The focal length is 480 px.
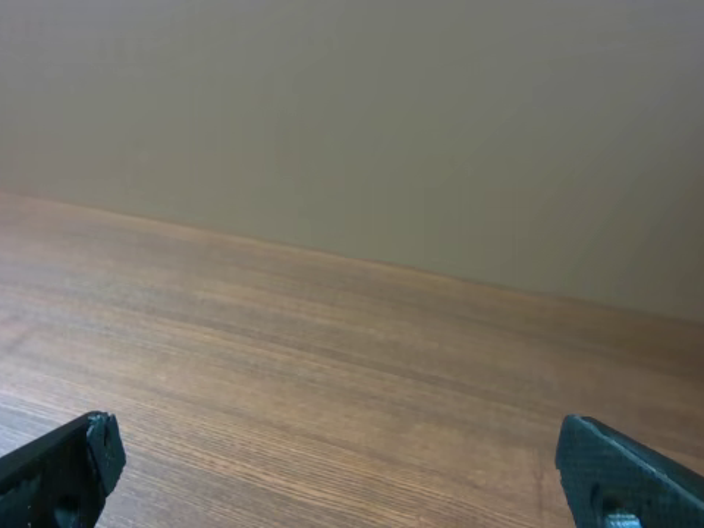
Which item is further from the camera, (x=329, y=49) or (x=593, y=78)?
(x=329, y=49)

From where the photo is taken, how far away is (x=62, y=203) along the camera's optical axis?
721 mm

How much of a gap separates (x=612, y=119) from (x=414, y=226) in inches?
9.64

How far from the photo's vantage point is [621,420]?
0.401m

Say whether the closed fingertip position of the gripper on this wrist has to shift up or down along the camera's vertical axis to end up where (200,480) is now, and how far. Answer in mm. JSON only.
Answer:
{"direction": "down", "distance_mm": 105}

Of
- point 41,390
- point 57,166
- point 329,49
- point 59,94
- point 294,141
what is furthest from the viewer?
point 57,166

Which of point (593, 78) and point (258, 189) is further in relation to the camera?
point (258, 189)

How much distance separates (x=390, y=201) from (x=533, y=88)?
0.666 ft

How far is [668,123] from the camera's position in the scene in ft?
1.622

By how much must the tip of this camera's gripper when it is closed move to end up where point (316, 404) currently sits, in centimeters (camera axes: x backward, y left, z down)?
(-28.5, 2.6, 7.7)

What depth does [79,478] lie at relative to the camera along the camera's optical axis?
0.081 metres

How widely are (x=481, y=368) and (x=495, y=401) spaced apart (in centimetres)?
4.4

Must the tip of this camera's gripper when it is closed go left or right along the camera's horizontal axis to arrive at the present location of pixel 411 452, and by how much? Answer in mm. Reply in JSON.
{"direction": "right", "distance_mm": 45}

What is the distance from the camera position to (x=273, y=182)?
630 millimetres

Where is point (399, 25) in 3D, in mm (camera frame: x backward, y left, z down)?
(-516, -52, -259)

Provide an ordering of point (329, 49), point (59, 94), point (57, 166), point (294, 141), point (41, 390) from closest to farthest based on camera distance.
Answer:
point (41, 390) → point (329, 49) → point (294, 141) → point (59, 94) → point (57, 166)

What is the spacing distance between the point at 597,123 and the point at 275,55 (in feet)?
1.214

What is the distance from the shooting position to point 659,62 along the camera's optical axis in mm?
474

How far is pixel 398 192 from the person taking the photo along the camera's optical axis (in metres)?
0.595

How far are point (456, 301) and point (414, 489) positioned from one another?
281 millimetres

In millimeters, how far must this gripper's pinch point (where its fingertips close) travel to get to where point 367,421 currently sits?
288

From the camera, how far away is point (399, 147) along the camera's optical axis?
571 mm

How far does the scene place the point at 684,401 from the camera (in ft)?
1.420

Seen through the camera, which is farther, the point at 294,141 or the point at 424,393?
the point at 294,141

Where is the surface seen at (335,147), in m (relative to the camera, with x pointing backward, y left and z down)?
(-0.590, 0.021, -0.145)

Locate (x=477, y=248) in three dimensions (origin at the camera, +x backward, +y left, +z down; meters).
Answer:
(-0.600, -0.156, -0.019)

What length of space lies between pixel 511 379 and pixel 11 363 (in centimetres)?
43.1
